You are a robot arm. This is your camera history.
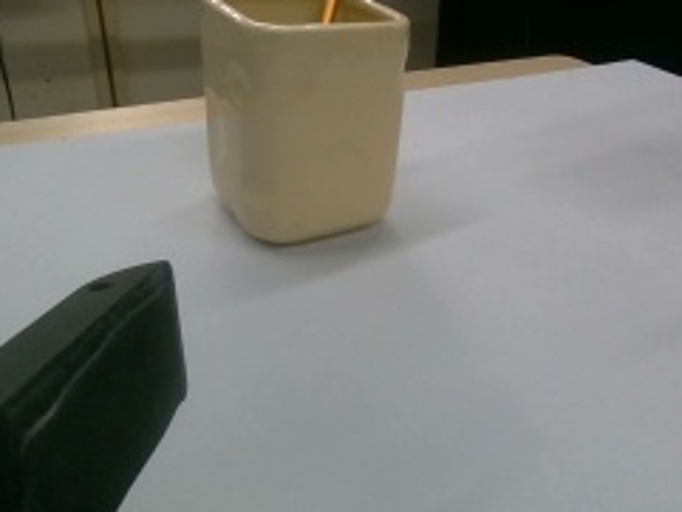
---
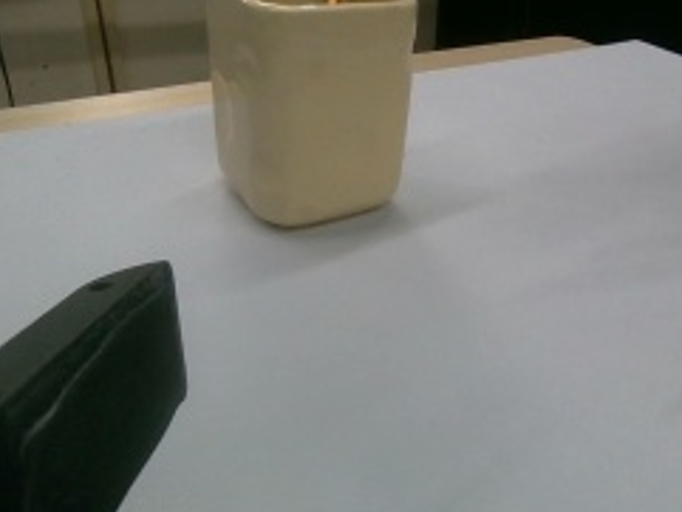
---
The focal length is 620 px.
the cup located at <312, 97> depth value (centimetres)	27
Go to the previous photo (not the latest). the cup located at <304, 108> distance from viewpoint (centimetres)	27
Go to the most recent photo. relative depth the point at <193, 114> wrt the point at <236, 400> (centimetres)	21
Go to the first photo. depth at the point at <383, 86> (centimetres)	29
